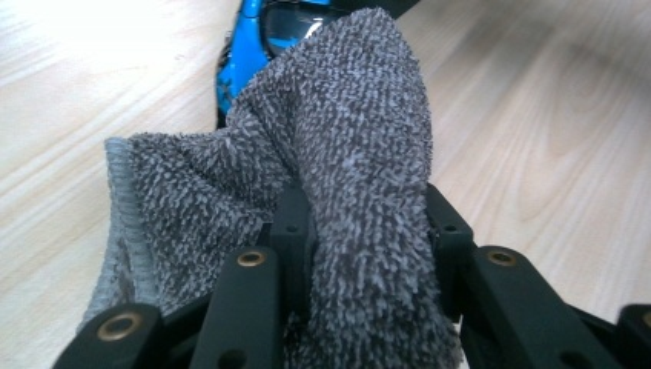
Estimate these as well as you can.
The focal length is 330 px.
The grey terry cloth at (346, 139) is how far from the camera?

8.2 cm

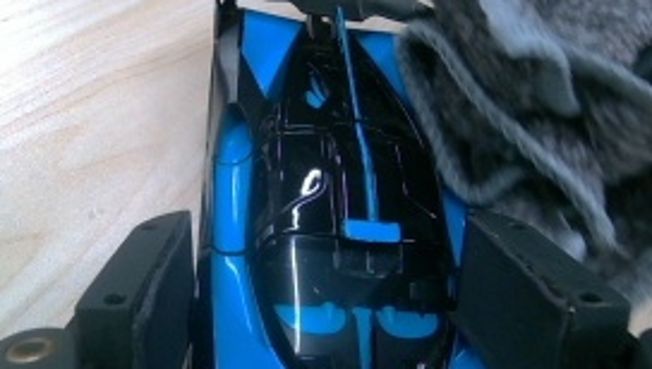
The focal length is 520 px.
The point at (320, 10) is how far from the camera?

14.6 cm

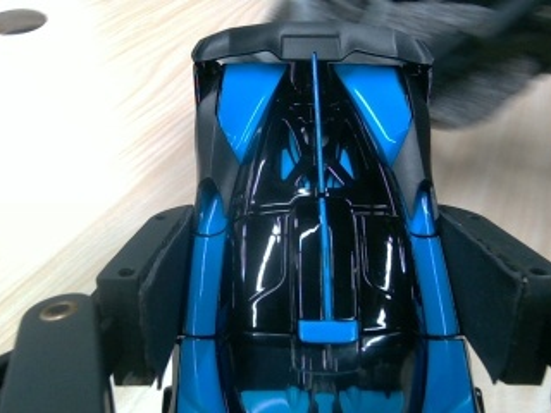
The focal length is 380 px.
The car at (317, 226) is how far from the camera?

8.8 cm

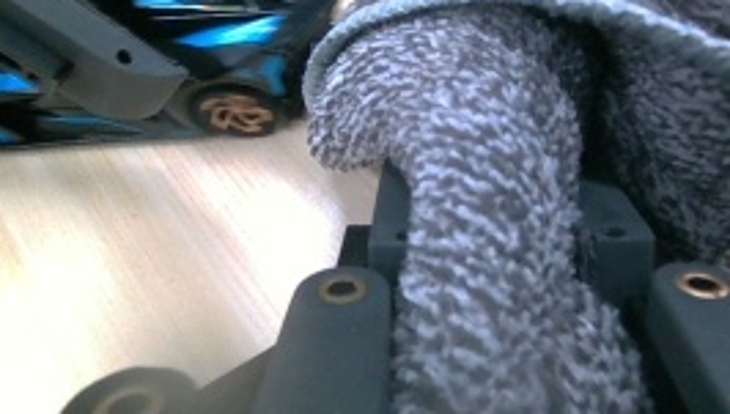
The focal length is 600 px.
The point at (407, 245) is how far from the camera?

7.2 cm

